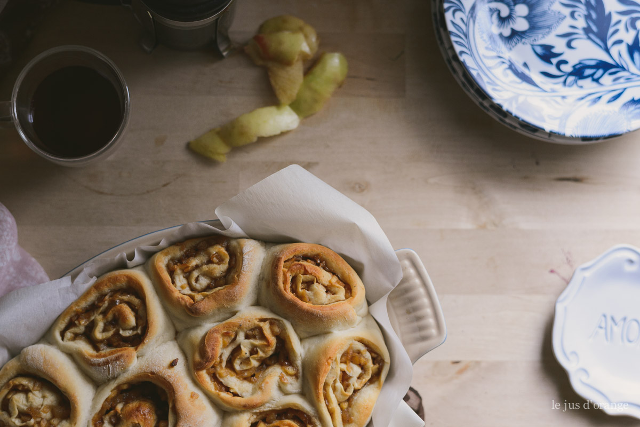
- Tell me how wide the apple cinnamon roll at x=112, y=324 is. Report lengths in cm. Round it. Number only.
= 7
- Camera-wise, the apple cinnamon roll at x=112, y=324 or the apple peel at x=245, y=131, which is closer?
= apple cinnamon roll
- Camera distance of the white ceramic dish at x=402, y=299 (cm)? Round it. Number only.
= 50
